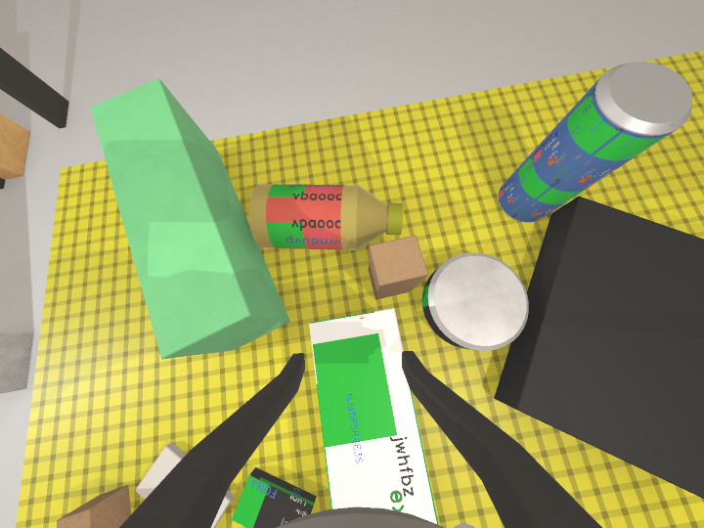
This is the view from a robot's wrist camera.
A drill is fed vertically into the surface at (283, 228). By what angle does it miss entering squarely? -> 43°
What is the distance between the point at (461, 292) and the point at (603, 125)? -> 14.2 centimeters
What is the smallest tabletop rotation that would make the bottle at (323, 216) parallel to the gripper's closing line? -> 4°
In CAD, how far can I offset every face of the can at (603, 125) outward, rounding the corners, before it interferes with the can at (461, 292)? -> 6.1 centimeters
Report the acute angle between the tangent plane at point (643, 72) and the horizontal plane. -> 0°
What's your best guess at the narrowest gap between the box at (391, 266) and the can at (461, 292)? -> 1.1 centimeters
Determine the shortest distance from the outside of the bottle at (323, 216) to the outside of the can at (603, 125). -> 10.8 centimeters
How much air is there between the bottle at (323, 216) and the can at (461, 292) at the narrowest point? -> 4.6 centimeters
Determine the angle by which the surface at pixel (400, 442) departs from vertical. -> 90°
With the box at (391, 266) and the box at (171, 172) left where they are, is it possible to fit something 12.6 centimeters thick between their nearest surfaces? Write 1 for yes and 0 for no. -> 0
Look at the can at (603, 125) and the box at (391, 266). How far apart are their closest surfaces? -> 12.0 centimeters
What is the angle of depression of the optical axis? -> 75°
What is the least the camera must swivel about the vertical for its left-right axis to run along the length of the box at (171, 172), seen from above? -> 64°
